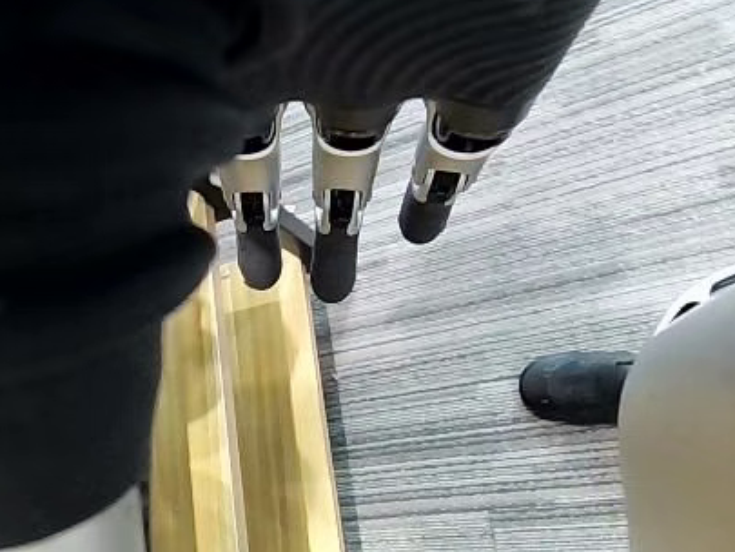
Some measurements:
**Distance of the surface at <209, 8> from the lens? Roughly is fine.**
5 centimetres

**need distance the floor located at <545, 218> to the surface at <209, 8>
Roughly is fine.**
55 centimetres

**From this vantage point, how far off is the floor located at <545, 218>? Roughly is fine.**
57 centimetres

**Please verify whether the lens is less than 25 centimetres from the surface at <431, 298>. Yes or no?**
no

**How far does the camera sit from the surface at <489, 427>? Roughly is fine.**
54 centimetres

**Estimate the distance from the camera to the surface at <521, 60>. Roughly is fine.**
9 centimetres

